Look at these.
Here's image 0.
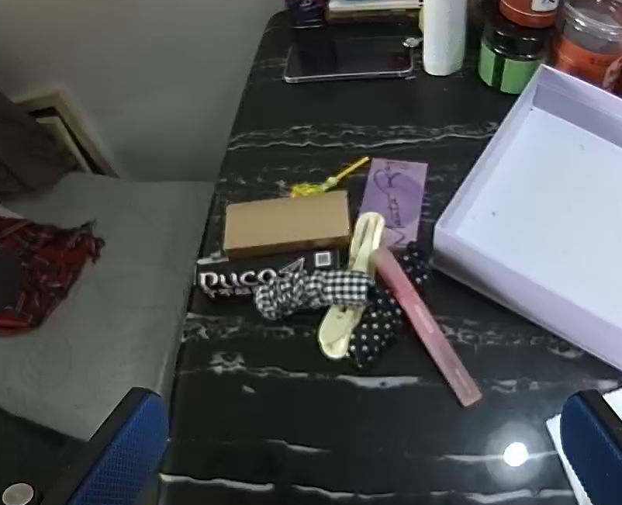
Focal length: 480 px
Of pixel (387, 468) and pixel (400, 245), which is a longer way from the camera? Pixel (400, 245)
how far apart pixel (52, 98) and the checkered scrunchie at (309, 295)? 0.745 m
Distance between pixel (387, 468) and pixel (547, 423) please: 0.119 m
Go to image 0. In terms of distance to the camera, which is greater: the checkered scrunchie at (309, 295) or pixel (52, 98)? Pixel (52, 98)
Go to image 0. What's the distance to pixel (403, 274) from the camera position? 0.338 m
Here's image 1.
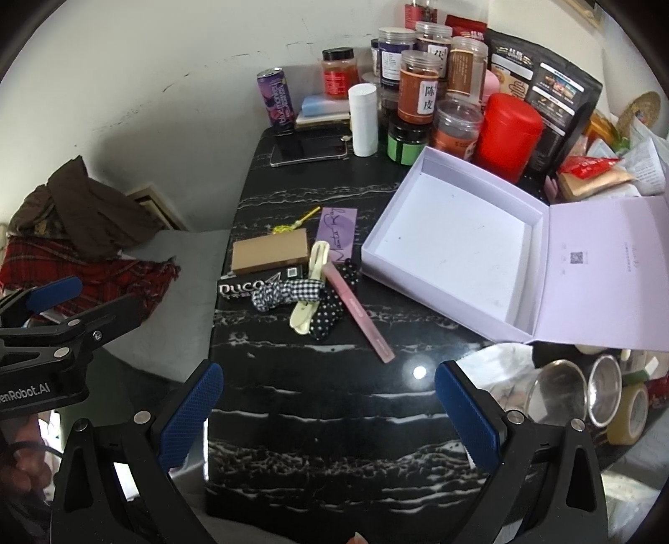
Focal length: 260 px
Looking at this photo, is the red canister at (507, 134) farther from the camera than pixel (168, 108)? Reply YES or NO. NO
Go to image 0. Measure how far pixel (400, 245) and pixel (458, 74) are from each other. 0.237 m
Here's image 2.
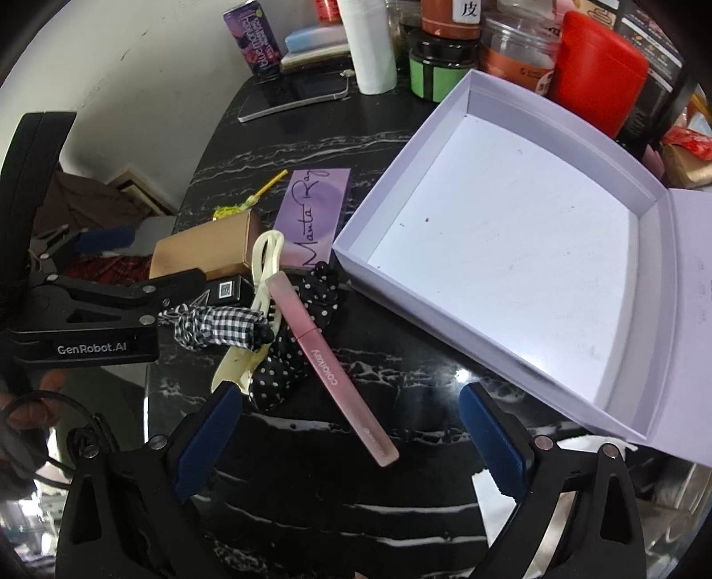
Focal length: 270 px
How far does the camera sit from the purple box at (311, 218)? 0.187 m
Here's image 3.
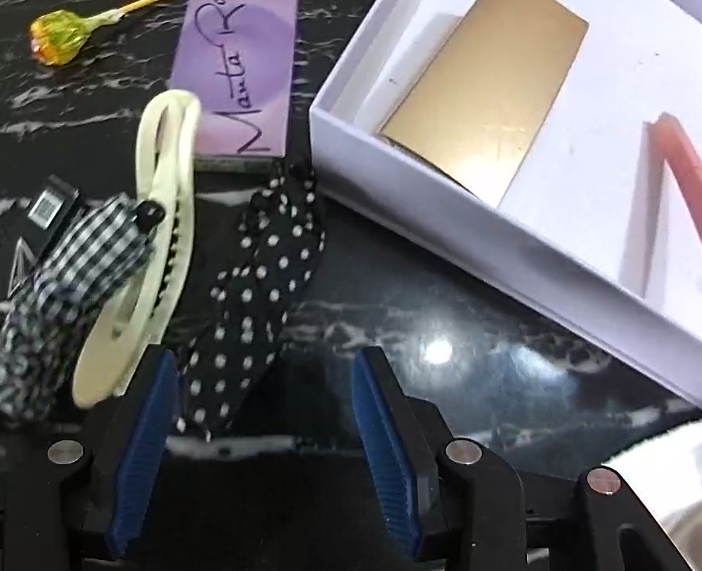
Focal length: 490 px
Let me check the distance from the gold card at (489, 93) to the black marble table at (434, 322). 0.084 m
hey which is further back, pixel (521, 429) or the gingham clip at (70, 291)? Pixel (521, 429)
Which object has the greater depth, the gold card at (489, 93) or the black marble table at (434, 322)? The black marble table
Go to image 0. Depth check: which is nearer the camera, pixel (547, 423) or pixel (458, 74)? Pixel (547, 423)
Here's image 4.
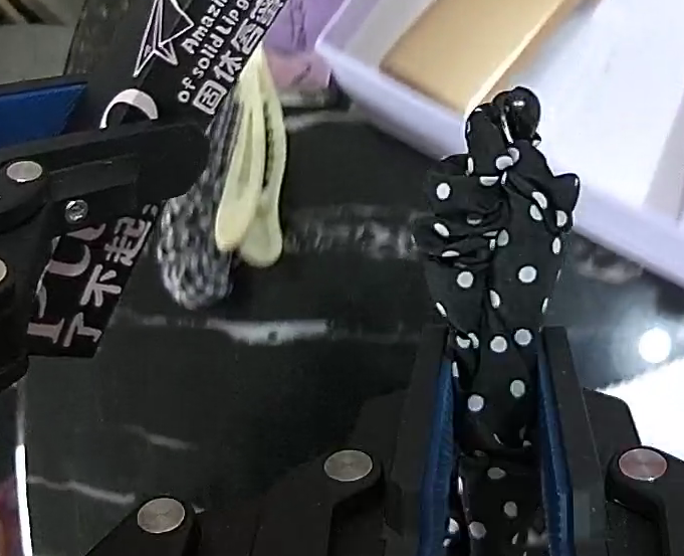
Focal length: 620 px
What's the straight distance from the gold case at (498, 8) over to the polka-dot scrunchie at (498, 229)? 0.147 m
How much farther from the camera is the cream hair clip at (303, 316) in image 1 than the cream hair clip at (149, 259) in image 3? 0.130 m
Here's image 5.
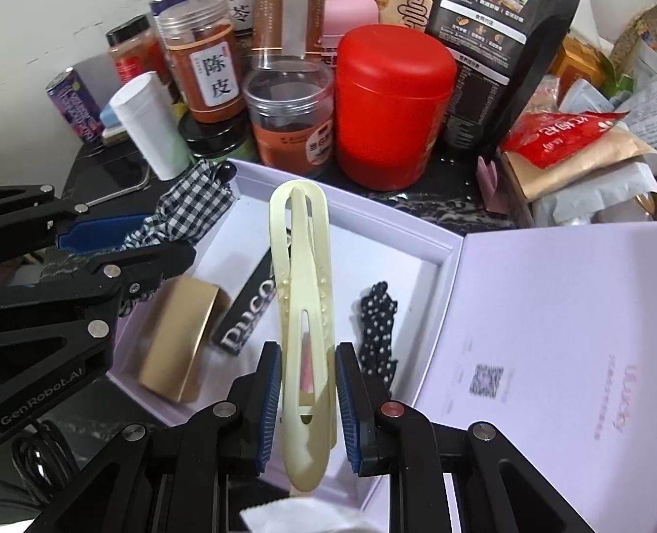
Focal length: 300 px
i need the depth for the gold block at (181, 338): 0.211 m
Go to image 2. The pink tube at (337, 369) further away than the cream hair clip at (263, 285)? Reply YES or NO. NO
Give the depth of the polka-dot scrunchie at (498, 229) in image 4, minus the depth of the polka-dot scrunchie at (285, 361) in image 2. -0.049 m
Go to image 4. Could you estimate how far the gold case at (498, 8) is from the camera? 0.215 m
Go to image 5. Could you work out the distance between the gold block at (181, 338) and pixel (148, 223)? 0.118 m
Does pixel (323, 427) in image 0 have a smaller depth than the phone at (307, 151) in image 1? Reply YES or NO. YES
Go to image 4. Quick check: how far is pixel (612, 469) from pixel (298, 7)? 0.259 m
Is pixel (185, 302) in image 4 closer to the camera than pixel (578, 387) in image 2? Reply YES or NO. NO
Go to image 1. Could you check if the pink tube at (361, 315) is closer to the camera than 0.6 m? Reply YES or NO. YES
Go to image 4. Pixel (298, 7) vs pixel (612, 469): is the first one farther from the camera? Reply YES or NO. YES
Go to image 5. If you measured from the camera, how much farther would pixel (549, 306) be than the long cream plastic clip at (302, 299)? 0.036 m
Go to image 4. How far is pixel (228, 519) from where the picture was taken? 0.080 m
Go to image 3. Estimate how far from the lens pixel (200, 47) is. 0.175 m
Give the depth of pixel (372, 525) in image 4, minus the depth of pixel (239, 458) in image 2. -0.088 m
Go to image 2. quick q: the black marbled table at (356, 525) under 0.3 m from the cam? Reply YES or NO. YES
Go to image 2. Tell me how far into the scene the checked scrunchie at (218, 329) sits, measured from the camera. 0.147 m
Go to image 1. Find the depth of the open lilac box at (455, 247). 0.320 m
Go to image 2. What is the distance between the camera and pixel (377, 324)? 0.174 m
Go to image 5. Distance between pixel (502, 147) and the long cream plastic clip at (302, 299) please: 0.284 m
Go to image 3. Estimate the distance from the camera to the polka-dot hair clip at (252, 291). 0.154 m
